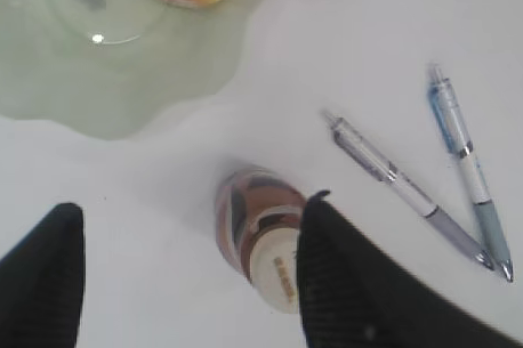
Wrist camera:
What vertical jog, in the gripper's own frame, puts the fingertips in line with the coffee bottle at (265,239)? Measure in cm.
down 6.5 centimeters
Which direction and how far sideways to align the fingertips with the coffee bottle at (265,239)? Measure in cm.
right 3.2 centimeters
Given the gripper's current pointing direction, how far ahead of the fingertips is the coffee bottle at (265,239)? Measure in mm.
approx. 92 millimeters
